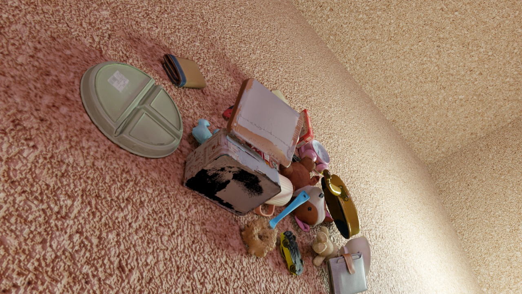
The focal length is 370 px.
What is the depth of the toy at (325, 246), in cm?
97.2
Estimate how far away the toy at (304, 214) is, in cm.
102.9
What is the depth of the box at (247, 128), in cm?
78.7
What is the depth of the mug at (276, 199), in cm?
91.6
